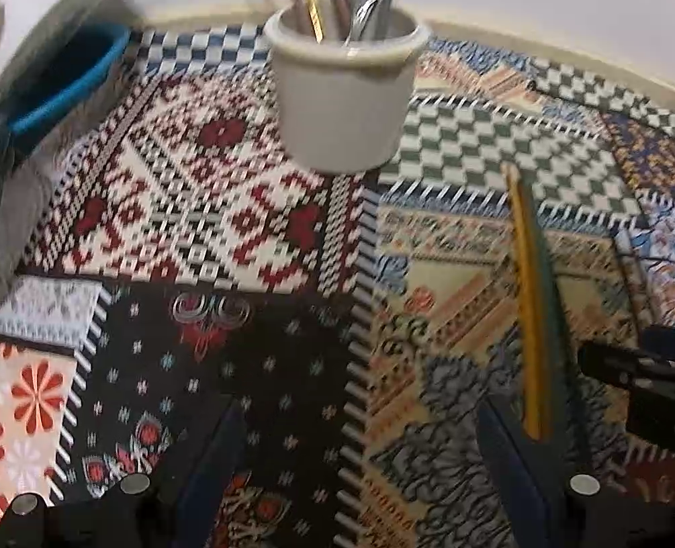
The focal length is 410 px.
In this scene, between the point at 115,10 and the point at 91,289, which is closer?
the point at 91,289

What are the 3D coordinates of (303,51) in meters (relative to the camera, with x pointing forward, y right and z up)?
(0.184, -0.018, 0.111)

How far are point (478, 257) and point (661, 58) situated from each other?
377 millimetres

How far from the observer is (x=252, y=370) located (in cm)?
18.9

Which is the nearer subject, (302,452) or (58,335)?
(302,452)

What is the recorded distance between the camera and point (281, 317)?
20.5cm

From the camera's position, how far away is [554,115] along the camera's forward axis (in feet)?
1.04

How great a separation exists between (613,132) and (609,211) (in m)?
0.13

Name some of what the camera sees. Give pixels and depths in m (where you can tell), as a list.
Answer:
- teal chopstick (551, 316): 0.207 m
- cream utensil cup (342, 93): 0.202 m
- white lidded tub (25, 32)
- patchwork cloth (240, 213): 0.240 m

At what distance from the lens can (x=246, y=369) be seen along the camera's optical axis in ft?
0.62

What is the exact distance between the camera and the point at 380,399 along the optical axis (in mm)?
183

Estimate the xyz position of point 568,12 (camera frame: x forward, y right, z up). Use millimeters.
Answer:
(300, 222, 264)

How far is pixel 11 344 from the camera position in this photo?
7.39 inches

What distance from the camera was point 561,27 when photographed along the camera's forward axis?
1.037 feet

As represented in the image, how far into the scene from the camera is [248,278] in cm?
21.6

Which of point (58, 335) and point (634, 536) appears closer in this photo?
point (634, 536)

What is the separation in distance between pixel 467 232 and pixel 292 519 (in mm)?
182

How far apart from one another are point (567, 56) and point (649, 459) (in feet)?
1.22
